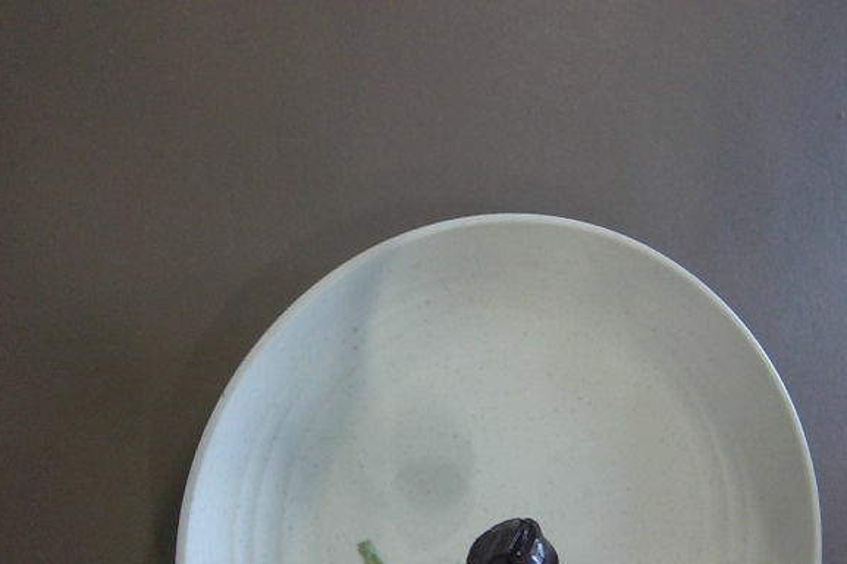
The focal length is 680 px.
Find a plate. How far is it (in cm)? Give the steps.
Location: (491, 367)
Endpoints: (195, 459), (809, 459)
Apparent size = 809 - 195 = 614 px
Physical size: about 19.4 cm
Distance from the camera = focal length * physical size / apparent size = 680 * 19.4 / 614 = 21.5 cm
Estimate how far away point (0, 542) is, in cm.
19.8
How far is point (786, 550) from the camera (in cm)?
23.3
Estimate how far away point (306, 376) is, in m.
0.21
